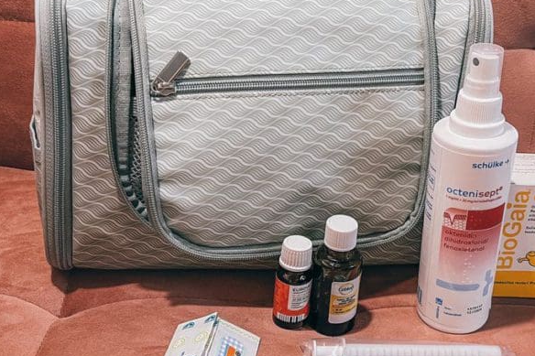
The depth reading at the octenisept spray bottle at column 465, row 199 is 73 centimetres.
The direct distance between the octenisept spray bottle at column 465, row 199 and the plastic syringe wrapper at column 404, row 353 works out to 11 centimetres.
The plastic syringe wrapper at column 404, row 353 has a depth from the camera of 75 centimetres.
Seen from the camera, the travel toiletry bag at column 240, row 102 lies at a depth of 76 centimetres.
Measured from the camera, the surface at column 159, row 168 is 76 centimetres away.
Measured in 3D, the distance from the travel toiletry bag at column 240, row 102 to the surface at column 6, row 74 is 24 centimetres.
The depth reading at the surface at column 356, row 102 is 78 centimetres.
